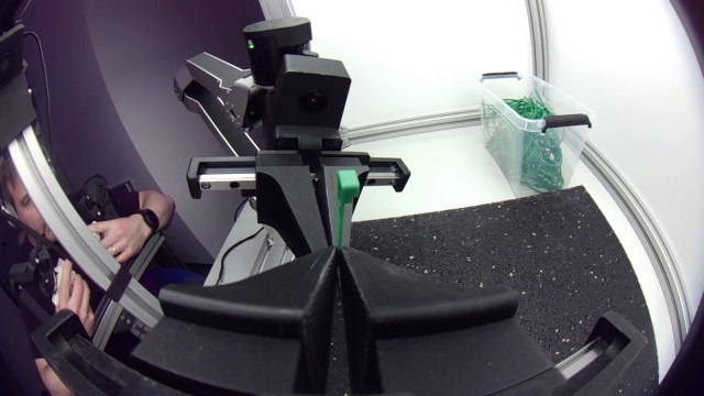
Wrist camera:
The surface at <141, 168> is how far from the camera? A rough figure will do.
The surface at <141, 168> sits about 42in away.
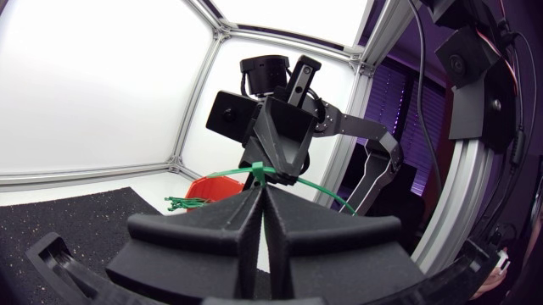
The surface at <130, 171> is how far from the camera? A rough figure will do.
The surface at <130, 171> sits about 25in away.
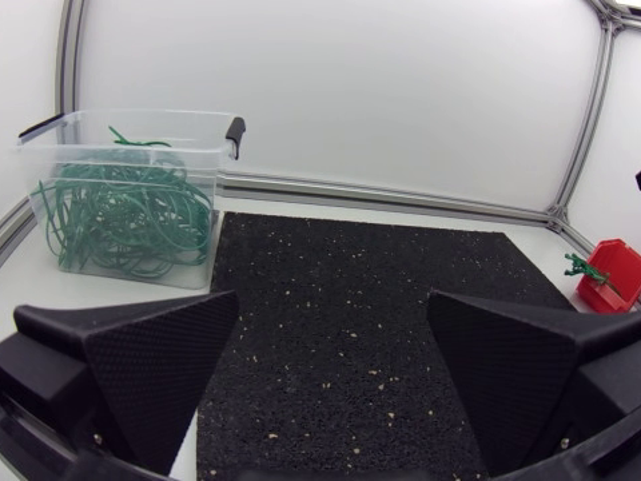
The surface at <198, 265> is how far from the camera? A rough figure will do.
The surface at <198, 265> sits about 13in away.
